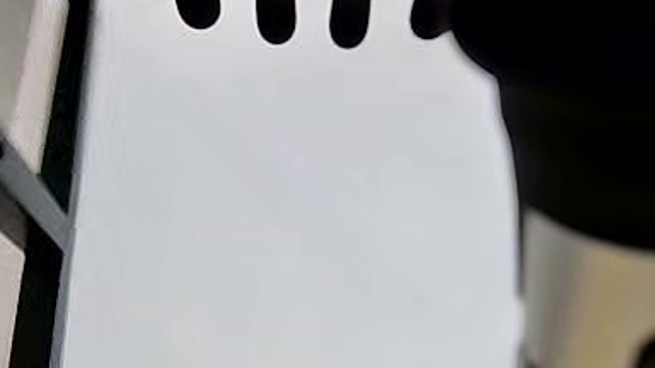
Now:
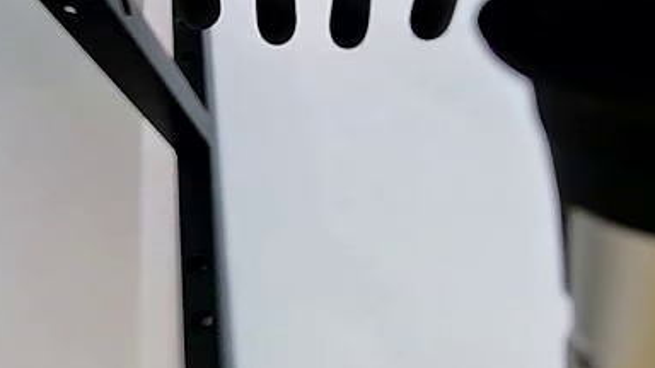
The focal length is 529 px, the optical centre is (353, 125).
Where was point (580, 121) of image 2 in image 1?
on the gripper
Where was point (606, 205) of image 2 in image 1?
on the gripper
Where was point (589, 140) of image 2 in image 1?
on the gripper
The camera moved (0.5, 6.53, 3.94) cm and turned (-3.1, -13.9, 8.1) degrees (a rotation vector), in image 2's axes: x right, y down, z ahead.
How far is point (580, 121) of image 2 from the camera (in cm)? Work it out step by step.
Match in image 1: it moves with the camera, so can't triangulate
Estimated depth ≈ 6.0 cm
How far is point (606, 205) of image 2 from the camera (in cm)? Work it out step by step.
Match in image 1: it moves with the camera, so can't triangulate
Estimated depth ≈ 6.0 cm
